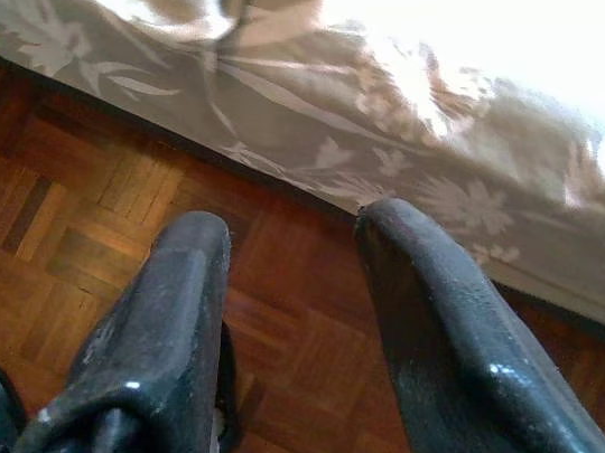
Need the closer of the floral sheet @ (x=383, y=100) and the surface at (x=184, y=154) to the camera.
floral sheet @ (x=383, y=100)
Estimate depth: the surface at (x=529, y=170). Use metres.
0.32
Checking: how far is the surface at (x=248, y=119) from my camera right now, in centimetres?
38
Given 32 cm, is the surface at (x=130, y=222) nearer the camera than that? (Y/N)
N
